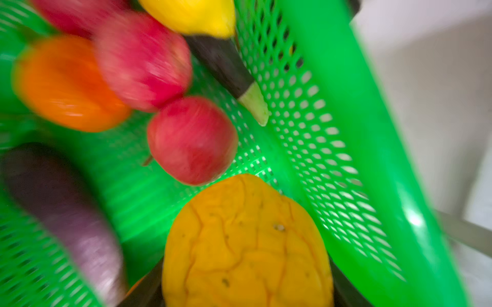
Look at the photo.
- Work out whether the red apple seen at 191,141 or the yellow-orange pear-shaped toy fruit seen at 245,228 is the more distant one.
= red apple
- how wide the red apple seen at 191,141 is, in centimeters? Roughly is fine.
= 6
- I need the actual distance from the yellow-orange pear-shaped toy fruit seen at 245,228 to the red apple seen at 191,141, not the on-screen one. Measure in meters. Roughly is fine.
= 0.06
